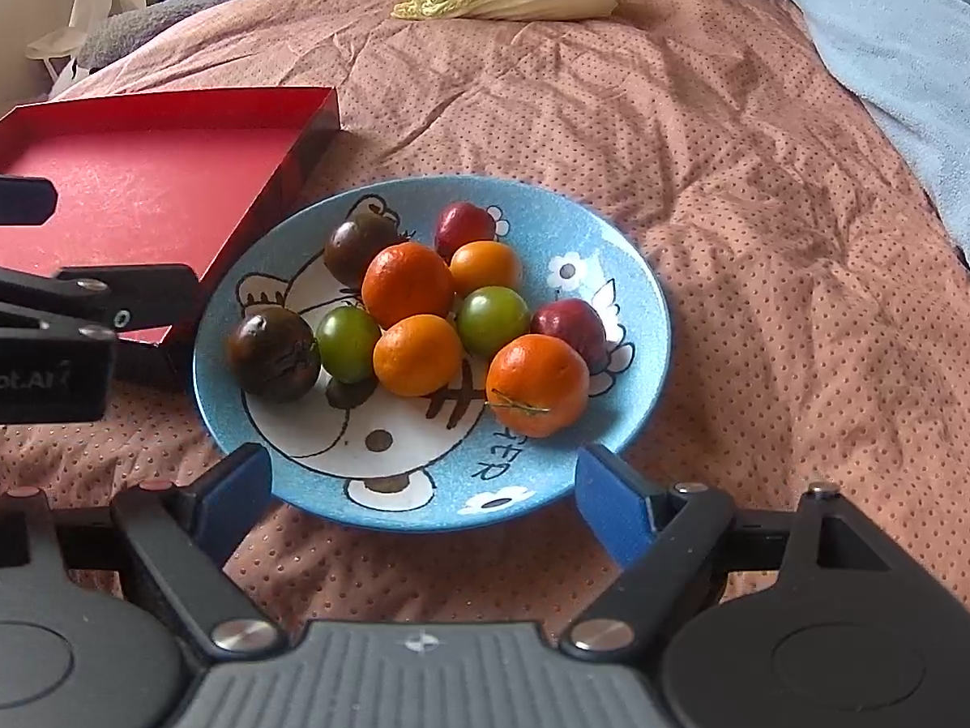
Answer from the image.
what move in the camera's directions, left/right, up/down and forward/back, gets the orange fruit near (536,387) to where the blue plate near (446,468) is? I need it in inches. left 1.2 in; down 1.3 in; forward 0.5 in
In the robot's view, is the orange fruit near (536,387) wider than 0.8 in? yes
